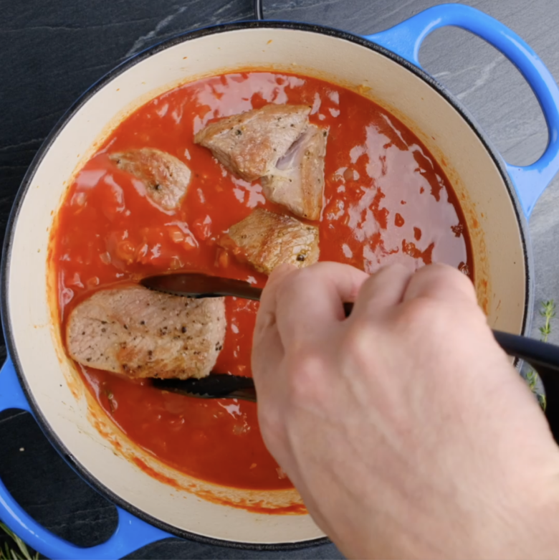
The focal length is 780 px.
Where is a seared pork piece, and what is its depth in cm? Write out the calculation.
Position in the image: (146, 333)
Edge pixels: (66, 329), (223, 336)
Apparent size = sqrt((223 - 66)^2 + (336 - 329)^2) = 157 px
Actual size ≈ 7.8 cm
Depth = focal length * actual size / apparent size = 780 * 7.8 / 157 = 38.8 cm
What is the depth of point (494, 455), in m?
0.23
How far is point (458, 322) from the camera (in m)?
0.24
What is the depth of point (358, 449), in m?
0.24
